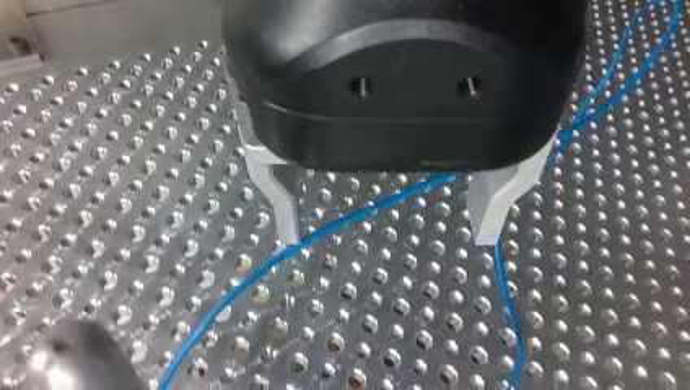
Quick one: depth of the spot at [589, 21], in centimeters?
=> About 44.5 centimeters from the camera.
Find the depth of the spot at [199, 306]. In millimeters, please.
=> Maybe 239 millimeters.
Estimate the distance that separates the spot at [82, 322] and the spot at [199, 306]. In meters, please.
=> I'd say 0.051 meters.
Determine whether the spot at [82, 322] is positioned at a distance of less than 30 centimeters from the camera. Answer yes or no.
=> Yes.
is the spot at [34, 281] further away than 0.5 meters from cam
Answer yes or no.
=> No.
